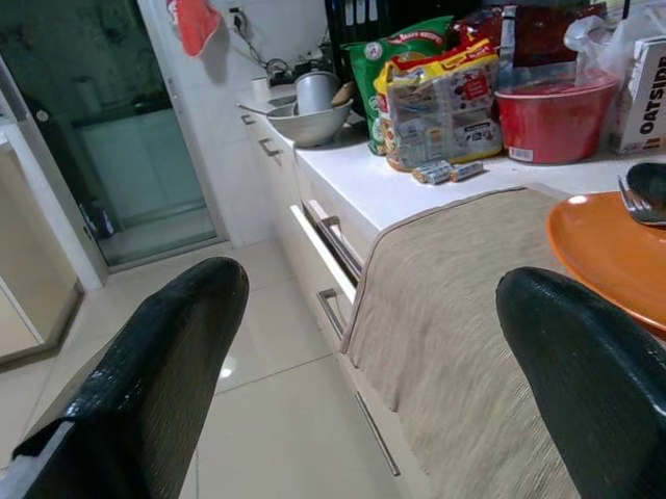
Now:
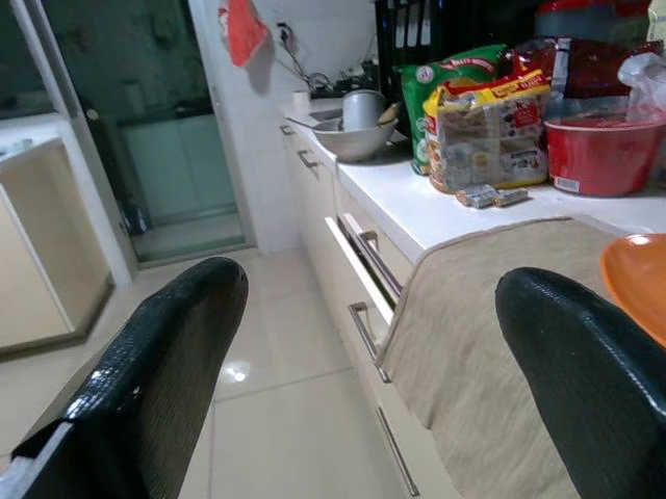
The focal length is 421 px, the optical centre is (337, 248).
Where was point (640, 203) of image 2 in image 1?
[592, 168]
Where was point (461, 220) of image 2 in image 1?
[417, 198]
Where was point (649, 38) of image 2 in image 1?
[593, 2]
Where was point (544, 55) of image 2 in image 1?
[491, 24]
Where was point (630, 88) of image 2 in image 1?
[576, 53]
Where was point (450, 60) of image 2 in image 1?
[398, 35]
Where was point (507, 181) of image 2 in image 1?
[462, 155]
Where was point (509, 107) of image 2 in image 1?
[458, 79]
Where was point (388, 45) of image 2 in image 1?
[338, 23]
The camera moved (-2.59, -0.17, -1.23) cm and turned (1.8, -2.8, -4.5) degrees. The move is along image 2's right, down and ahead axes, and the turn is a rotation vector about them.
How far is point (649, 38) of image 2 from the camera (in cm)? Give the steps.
Same point in image 1: (593, 2)
Lens distortion: small
Without the rotation = (593, 2) rotated by (-1.8, 2.8, 4.5) degrees = (636, 34)
Shift in x = 636 − 649 = -13 px
Pixels from centre = 636 − 337 = 299 px
Depth = (focal length × move right − pixels from centre × move ahead) ÷ shift = (421 × (-2.59) − 299 × (-1.23)) ÷ (-13) = (-1090.39 − (-367.77)) ÷ (-13) = -722.62 ÷ (-13) = 55.6 cm
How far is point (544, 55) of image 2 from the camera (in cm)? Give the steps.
Same point in image 1: (491, 24)
Lens distortion: small
Without the rotation = (491, 24) rotated by (-1.8, 2.8, 4.5) degrees = (529, 50)
Shift in x = 529 − 544 = -15 px
Pixels from centre = 529 − 337 = 192 px
Depth = (focal length × move right − pixels from centre × move ahead) ÷ shift = (421 × (-2.59) − 192 × (-1.23)) ÷ (-15) = (-1090.39 − (-236.16)) ÷ (-15) = -854.23 ÷ (-15) = 56.9 cm
